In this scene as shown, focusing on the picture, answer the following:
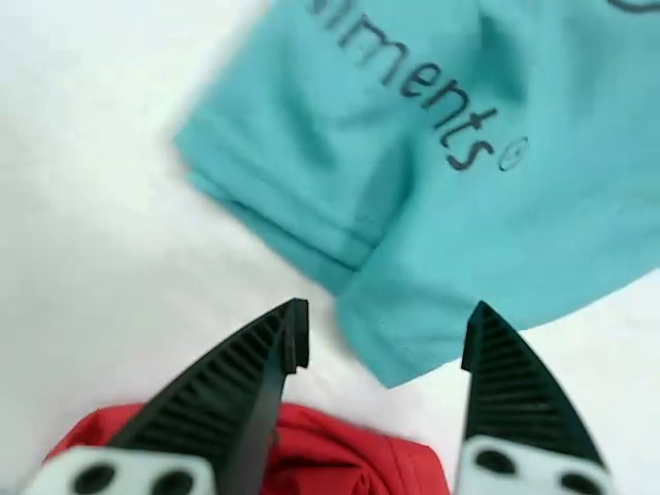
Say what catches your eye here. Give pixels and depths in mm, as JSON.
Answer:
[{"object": "hemmed sleeve", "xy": [308, 205], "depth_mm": 168}]

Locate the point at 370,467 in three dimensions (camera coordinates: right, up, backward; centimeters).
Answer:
(1.7, -9.2, -19.4)

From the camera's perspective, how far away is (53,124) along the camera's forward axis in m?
0.16

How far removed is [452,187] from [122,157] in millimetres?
117

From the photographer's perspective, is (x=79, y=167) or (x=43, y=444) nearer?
(x=79, y=167)

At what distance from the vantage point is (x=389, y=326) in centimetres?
18.2

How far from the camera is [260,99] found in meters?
0.16

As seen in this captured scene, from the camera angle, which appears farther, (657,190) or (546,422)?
(657,190)

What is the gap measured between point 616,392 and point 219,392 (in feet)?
0.56

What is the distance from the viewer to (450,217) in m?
0.17

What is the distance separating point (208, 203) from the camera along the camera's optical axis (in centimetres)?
17.1

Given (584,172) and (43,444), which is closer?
(584,172)

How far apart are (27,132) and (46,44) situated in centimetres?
3.2

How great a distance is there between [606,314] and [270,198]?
13.4 cm

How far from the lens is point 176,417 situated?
0.09 m

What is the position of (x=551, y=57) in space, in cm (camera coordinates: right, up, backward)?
(6.9, 5.9, -14.6)

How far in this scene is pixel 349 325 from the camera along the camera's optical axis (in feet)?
0.60

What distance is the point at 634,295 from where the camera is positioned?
17.4 centimetres
